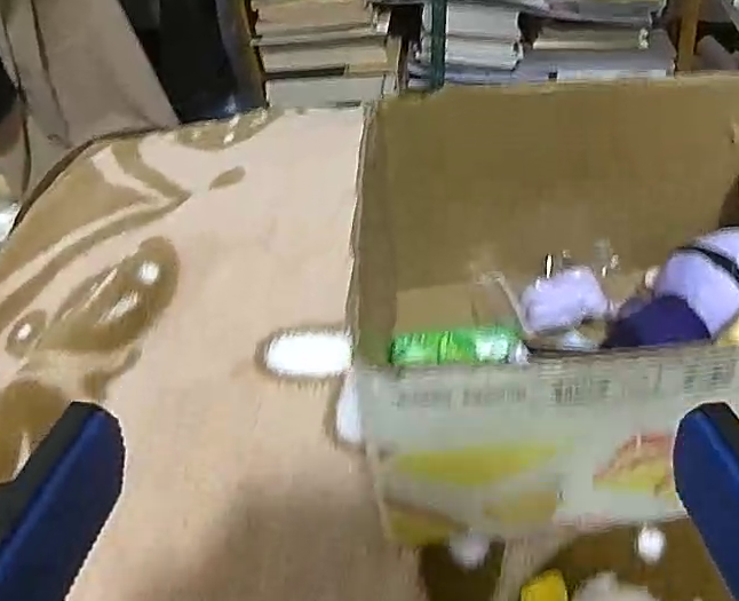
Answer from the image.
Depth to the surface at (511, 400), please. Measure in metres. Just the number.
0.186
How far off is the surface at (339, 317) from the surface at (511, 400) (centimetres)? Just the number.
16.9
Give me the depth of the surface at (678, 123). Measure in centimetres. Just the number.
28.1
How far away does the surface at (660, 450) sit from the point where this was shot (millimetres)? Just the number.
208
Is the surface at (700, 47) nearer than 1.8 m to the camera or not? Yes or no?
Yes
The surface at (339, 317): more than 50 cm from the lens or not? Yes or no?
No
